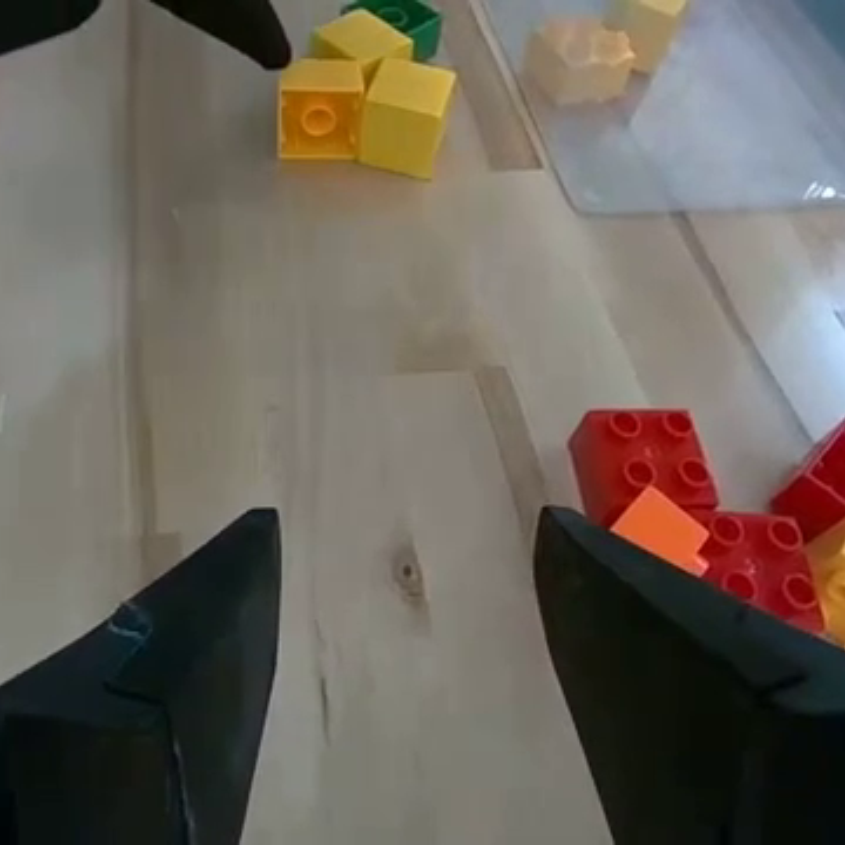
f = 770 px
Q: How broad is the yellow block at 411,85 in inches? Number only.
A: 1.3
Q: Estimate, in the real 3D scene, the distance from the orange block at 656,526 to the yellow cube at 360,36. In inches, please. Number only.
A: 8.8
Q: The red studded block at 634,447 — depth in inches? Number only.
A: 8.5
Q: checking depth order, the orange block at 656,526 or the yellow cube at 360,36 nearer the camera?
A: orange block
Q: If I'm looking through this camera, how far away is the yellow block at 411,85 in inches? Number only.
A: 11.4
